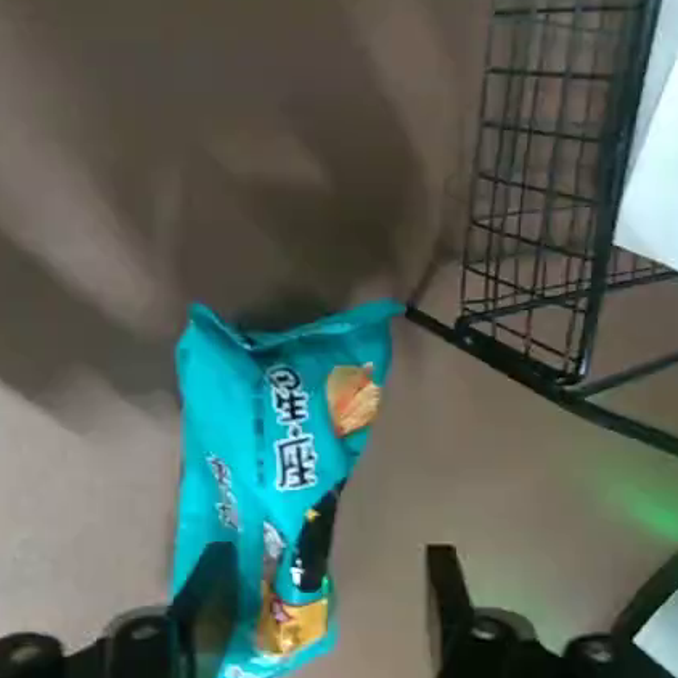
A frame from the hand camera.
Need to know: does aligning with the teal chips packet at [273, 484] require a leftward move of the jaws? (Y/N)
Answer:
Y
